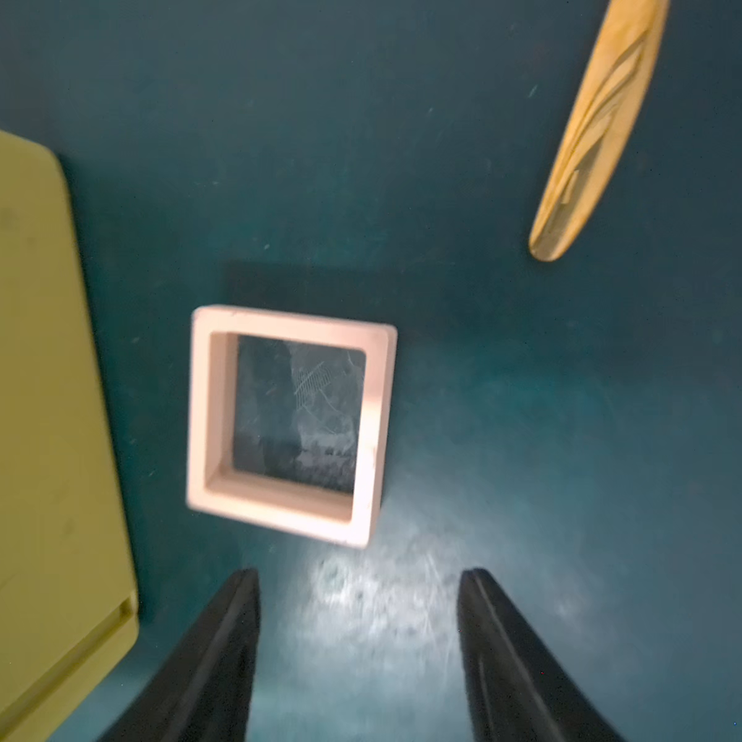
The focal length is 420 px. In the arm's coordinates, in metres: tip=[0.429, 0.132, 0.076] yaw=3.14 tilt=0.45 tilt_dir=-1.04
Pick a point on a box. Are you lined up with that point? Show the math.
Box: at (288, 423)
Where the gripper would land: (393, 498)
Error right in the image ≈ -0.041 m
Error up in the image ≈ 0.024 m
Image right, in the arm's axes = (cos(yaw), sin(yaw)) = (cos(3.14), sin(3.14)) = (-1.000, 0.002)
Image up, in the arm's axes = (-sin(yaw), cos(yaw)) = (-0.002, -1.000)
Move = error right × image right + error up × image up = -0.041 × (-1.000, 0.002) + 0.024 × (-0.002, -1.000) = (0.041, -0.024) m
Target = tip + move = (0.429, 0.132) + (0.041, -0.024) = (0.470, 0.108) m
Length of the move = √(0.041² + (-0.024)²) = 0.048 m
Lined up (within 0.02 m)? 0.048 ≥ 0.02, so no
